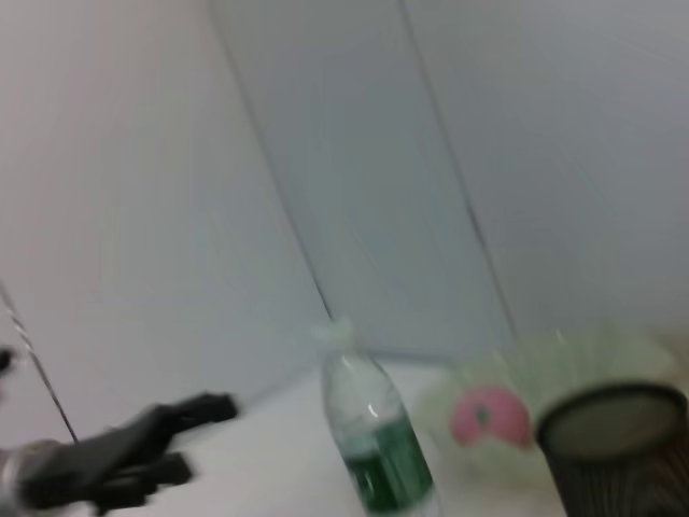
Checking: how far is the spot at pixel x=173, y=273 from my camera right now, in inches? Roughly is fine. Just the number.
36
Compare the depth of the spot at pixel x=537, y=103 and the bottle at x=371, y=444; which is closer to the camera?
bottle at x=371, y=444
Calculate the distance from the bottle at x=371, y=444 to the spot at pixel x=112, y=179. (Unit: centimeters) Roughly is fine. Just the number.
57
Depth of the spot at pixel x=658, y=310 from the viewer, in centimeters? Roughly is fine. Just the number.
55
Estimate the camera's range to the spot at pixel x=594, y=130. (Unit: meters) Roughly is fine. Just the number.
0.53
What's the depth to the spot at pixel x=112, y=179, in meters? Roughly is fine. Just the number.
0.87
